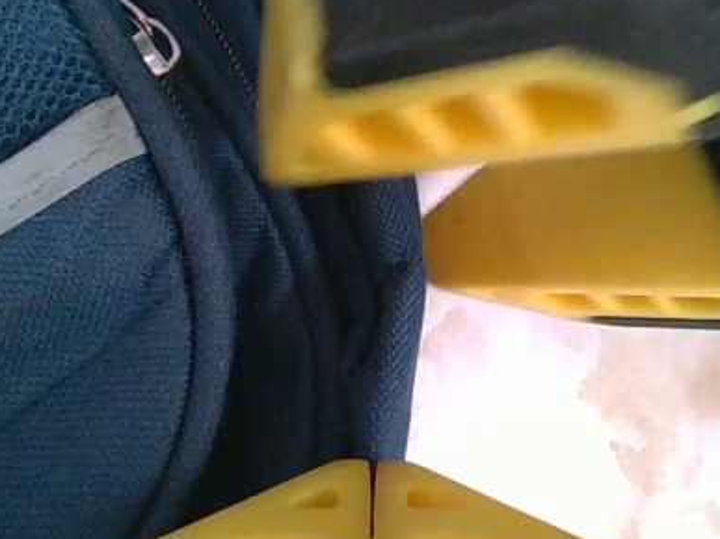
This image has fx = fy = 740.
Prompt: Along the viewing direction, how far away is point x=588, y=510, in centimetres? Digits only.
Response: 20.7

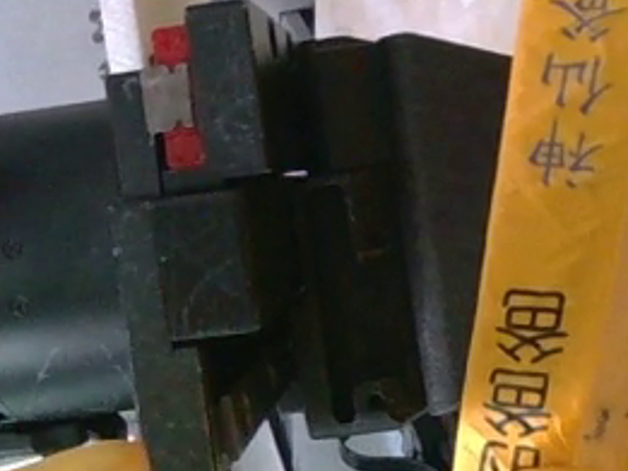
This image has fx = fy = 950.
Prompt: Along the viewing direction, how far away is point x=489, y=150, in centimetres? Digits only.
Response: 14.8

